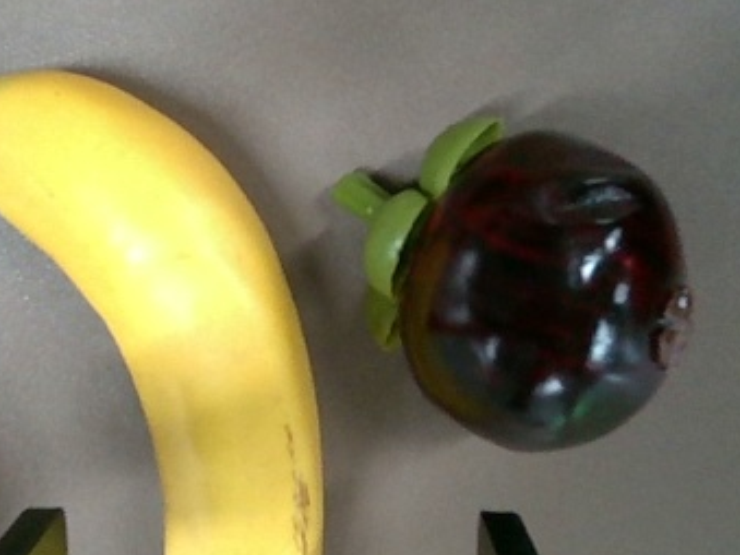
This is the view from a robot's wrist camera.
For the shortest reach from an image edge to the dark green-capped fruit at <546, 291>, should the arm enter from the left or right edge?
right

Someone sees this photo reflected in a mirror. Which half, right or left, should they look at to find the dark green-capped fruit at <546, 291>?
left

